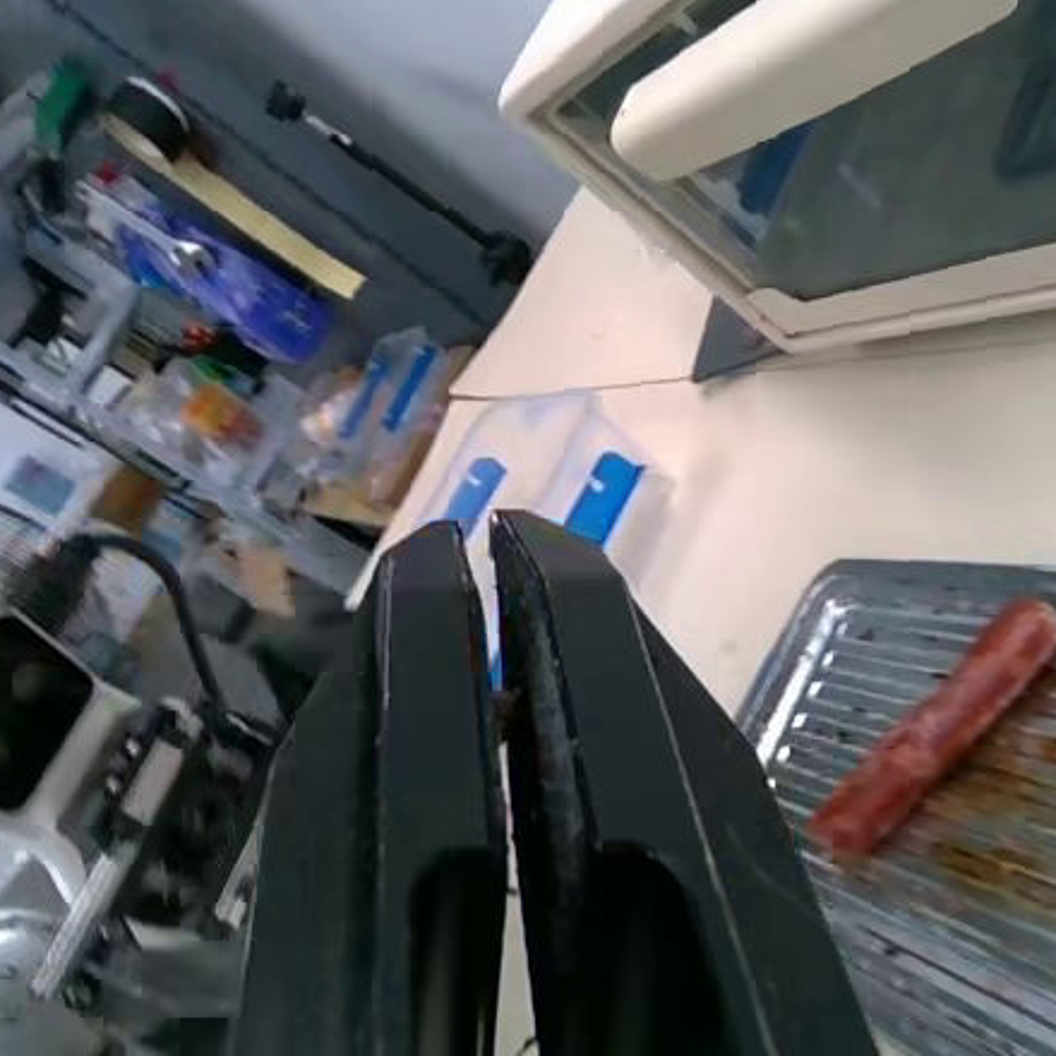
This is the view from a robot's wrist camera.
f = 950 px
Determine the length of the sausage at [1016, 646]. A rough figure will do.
9 cm
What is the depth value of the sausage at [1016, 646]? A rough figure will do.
26 cm
